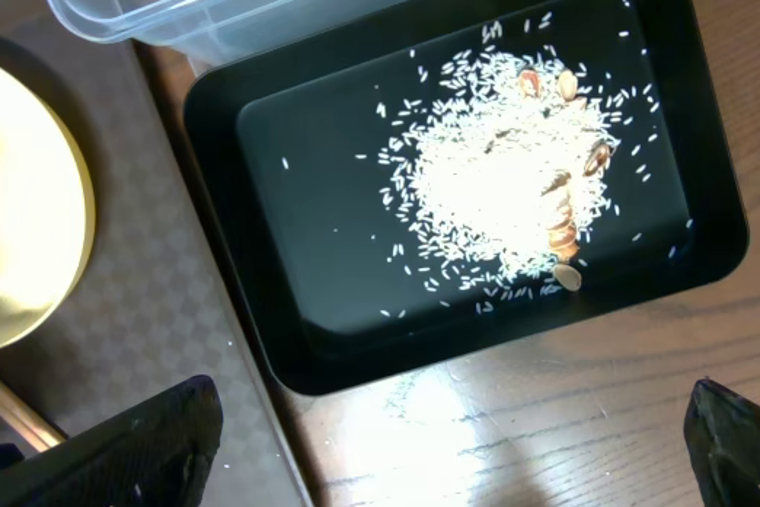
From the fingertips, the distance to the black tray @ (277,351) comes to 20.8 centimeters.
